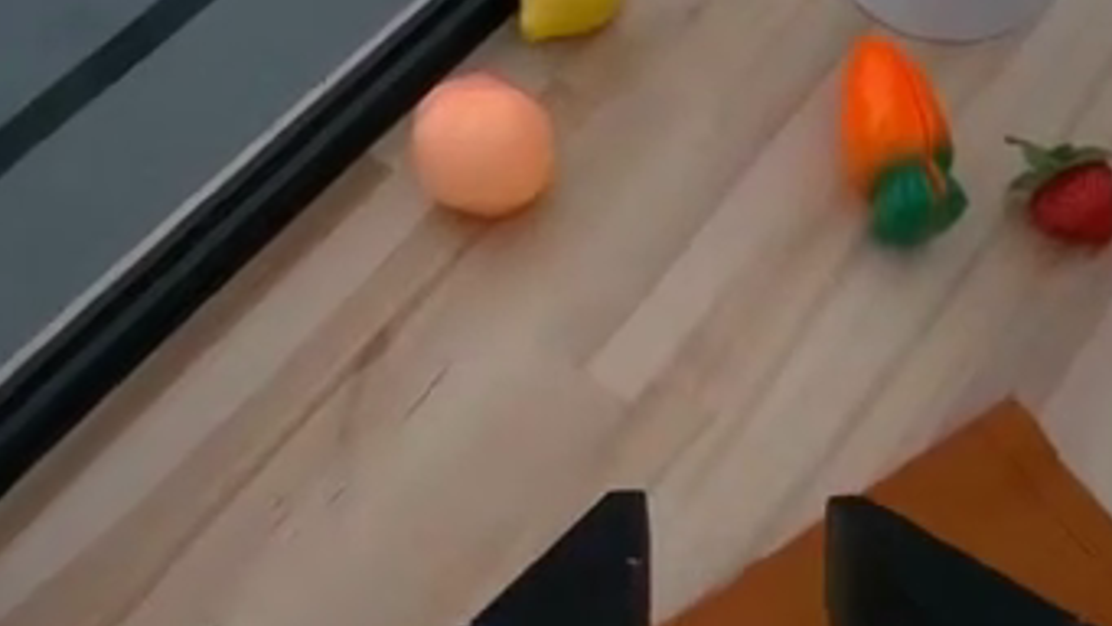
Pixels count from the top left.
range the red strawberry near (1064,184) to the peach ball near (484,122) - 21.6 cm
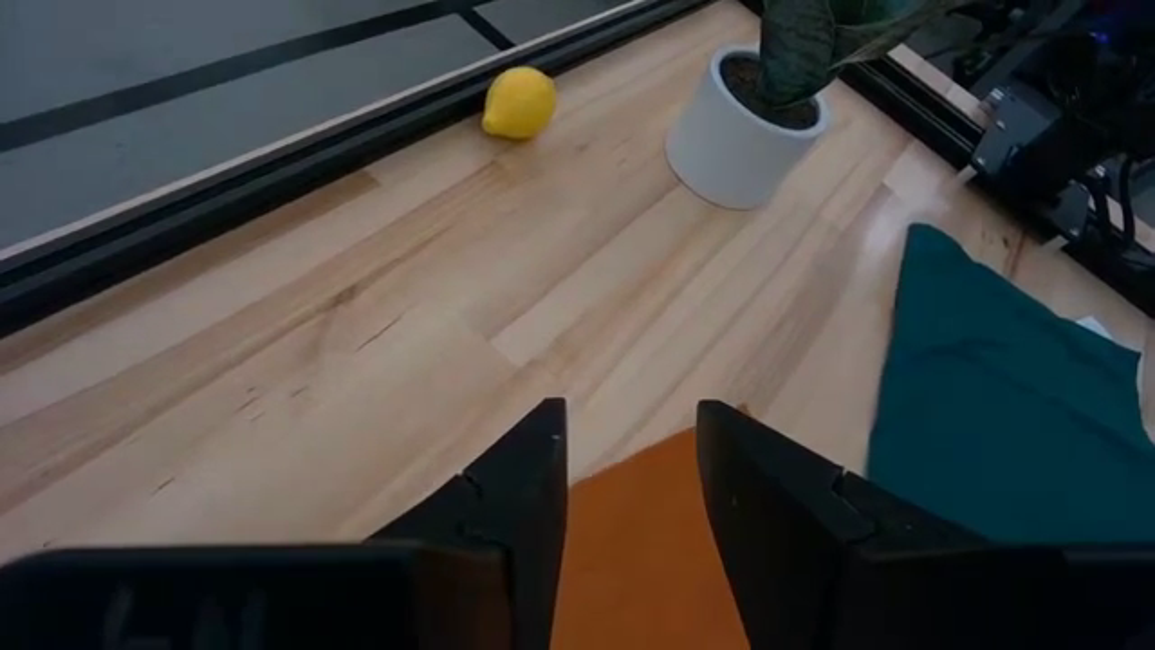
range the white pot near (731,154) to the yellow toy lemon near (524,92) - 14.7 cm
